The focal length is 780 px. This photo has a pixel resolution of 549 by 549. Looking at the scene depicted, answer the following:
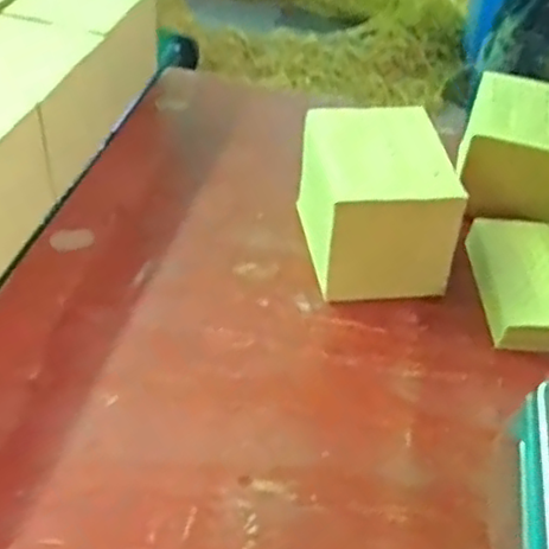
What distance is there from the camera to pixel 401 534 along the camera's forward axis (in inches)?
21.48

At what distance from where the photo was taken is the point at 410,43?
2615 mm

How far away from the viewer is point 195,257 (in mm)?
759

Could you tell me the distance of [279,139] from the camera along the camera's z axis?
918mm

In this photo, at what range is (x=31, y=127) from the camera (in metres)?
0.712

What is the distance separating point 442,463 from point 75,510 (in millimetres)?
271

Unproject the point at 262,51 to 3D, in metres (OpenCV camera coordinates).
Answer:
(-0.040, -0.782, 2.734)

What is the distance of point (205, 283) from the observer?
729mm

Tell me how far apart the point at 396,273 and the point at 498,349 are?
4.48 inches

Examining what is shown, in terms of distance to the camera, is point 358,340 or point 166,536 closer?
point 166,536

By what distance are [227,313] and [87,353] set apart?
125mm

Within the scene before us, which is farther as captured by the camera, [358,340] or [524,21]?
[524,21]

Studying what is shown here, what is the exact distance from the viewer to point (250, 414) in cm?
61.5

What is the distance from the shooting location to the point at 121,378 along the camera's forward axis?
632 millimetres

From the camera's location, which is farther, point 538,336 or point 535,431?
point 538,336

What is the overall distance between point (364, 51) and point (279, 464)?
7.539 ft

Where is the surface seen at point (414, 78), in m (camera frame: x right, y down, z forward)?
(0.469, -0.655, 2.577)

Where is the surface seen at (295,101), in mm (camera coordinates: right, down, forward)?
(28, -223, 1002)

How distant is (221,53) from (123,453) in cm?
236.3

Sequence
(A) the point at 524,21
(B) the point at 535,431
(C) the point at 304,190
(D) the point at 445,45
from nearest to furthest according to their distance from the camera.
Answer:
(B) the point at 535,431 < (C) the point at 304,190 < (A) the point at 524,21 < (D) the point at 445,45

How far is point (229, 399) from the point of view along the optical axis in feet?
2.051

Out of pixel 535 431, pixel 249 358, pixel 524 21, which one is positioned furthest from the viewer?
pixel 524 21

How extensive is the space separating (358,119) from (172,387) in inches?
11.76
